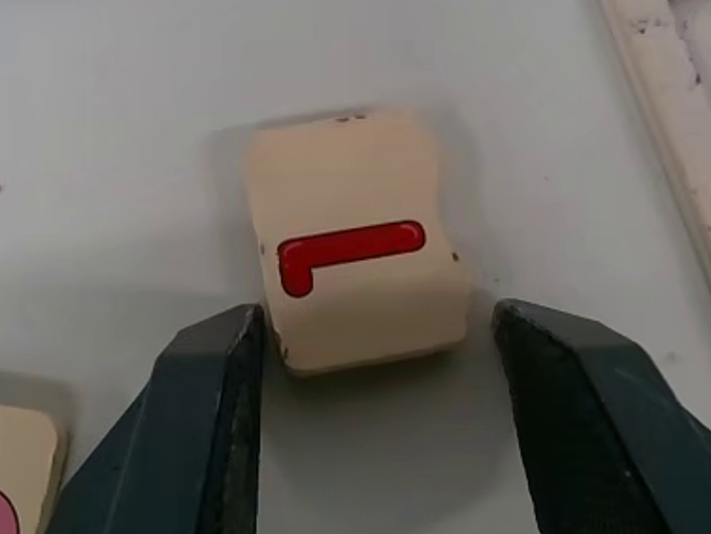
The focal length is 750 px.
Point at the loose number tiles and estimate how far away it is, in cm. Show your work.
Pixel: (355, 242)
Edge pixels: (260, 257), (441, 226)
Size in pixels = sqrt((441 - 260)^2 + (257 - 226)^2) = 184 px
Actual size: about 2.5 cm
Depth = focal length * actual size / size in pixels = 750 * 2.5 / 184 = 10.2 cm
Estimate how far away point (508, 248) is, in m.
0.108
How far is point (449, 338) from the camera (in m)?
0.099
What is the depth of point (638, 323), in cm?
10.5
